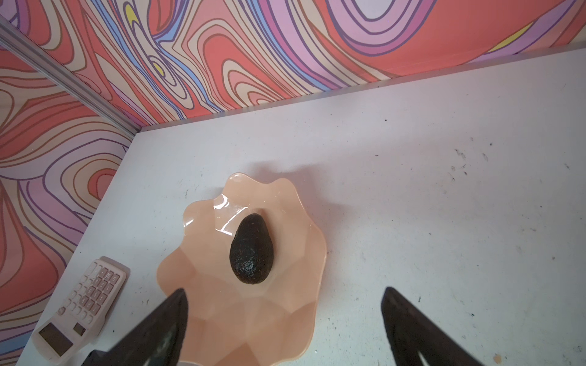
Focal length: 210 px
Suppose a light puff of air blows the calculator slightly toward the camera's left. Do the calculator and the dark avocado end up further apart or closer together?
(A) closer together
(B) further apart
(B)
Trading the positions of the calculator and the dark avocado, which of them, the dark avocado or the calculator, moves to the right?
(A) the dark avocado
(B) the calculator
(B)
